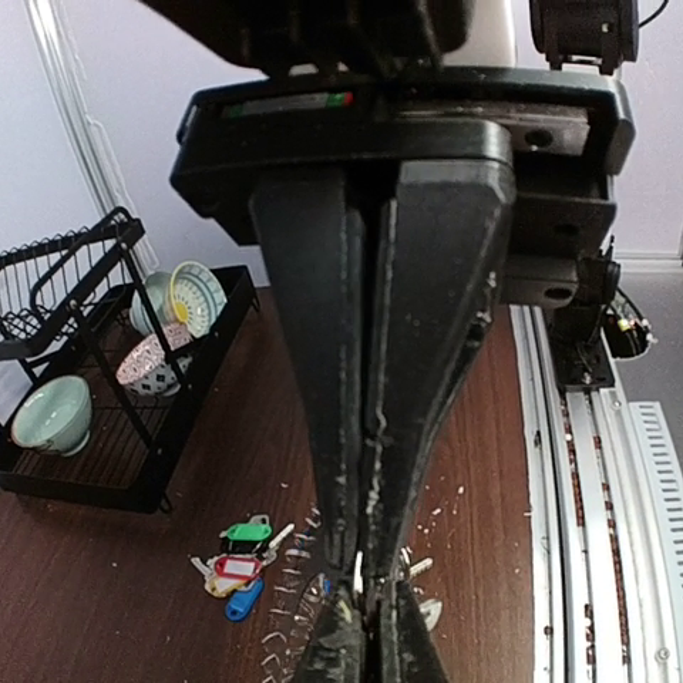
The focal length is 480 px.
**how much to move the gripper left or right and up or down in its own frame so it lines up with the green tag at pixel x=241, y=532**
left 12.7 cm / down 25.2 cm

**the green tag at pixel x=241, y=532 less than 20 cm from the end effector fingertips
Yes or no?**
no

